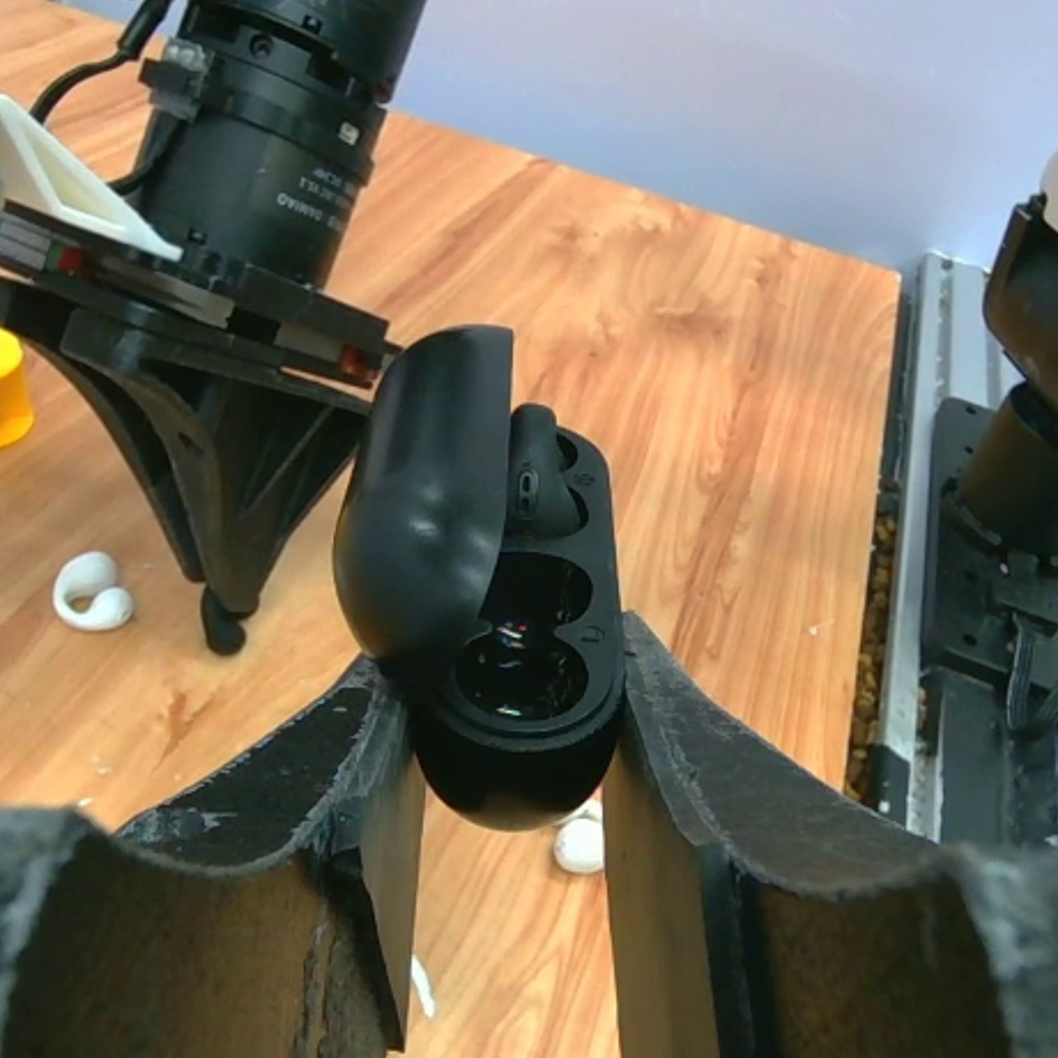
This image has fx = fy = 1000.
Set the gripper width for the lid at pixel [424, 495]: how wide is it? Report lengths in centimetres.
1.7 cm, roughly.
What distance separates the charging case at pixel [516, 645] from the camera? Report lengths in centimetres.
About 11.6 cm from the camera.
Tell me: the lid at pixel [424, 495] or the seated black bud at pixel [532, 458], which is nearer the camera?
The lid is the nearer one.
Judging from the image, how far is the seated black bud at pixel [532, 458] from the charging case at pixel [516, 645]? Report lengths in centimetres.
About 2.7 cm apart.
